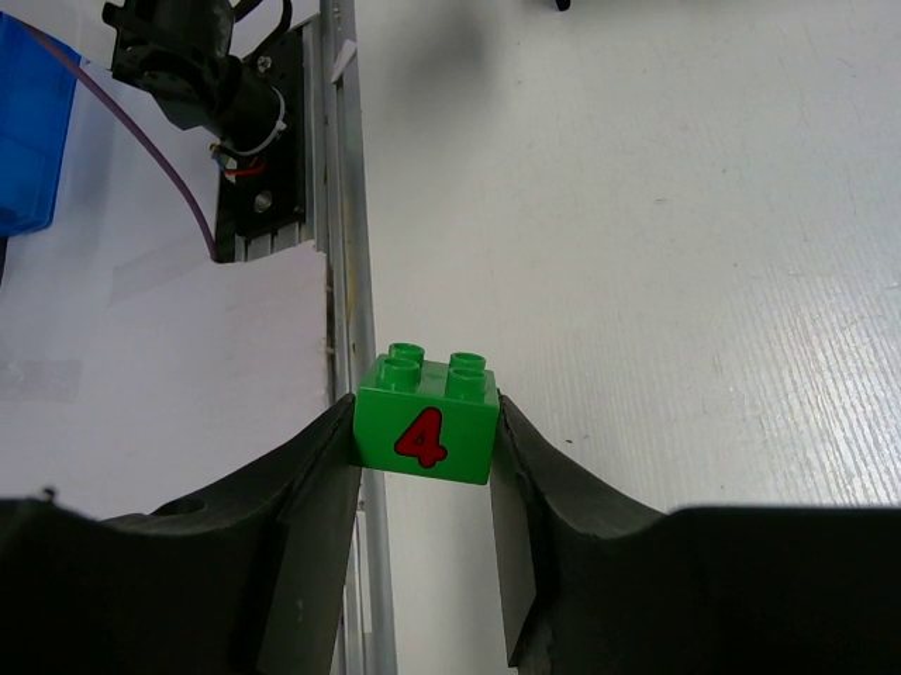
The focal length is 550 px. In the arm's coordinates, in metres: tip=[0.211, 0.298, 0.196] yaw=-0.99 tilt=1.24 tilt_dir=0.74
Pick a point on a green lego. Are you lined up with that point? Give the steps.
Green lego: pixel (427, 415)
Going straight down, the gripper lands at: (427, 407)
Offset right in the picture ≈ 0.012 m
Offset up in the picture ≈ -0.008 m
Picture right, in the arm's axes = (cos(yaw), sin(yaw)) = (cos(-0.99), sin(-0.99)) = (0.549, -0.836)
Picture up, in the arm's axes = (-sin(yaw), cos(yaw)) = (0.836, 0.549)
Move = offset right * picture right + offset up * picture up = 0.012 * (0.549, -0.836) + (-0.008) * (0.836, 0.549) = (0.000, -0.014) m
New position = tip + move = (0.211, 0.298) + (0.000, -0.014) = (0.211, 0.284) m
Distance to move = sqrt(0.000^2 + (-0.014)^2) = 0.014 m
Lined up (within 0.02 m)? 0.014 < 0.02, so yes
